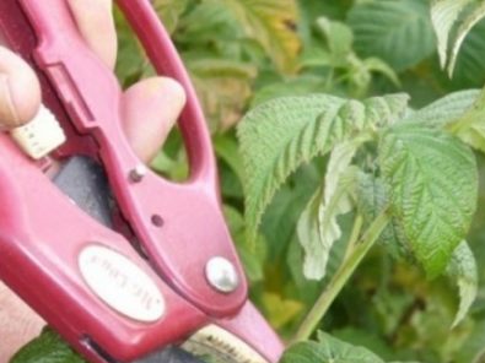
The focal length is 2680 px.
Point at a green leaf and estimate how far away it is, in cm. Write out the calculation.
Position in the image: (301, 139)
Edges: (246, 173), (404, 95)
Size in the image = √((404 - 246)² + (173 - 95)²) = 176 px
Actual size ≈ 4.9 cm
Depth = focal length · actual size / size in the image = 2680 · 4.9 / 176 = 74.6 cm
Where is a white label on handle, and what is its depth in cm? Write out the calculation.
Position in the image: (122, 283)
Edges: (81, 252), (161, 317)
Size in the image = √((161 - 81)² + (317 - 252)²) = 103 px
Actual size ≈ 2.7 cm
Depth = focal length · actual size / size in the image = 2680 · 2.7 / 103 = 70.3 cm
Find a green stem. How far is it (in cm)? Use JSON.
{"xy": [328, 293], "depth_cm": 76.1}
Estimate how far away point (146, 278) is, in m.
0.707
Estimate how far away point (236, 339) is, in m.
0.746
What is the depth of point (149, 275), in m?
0.710
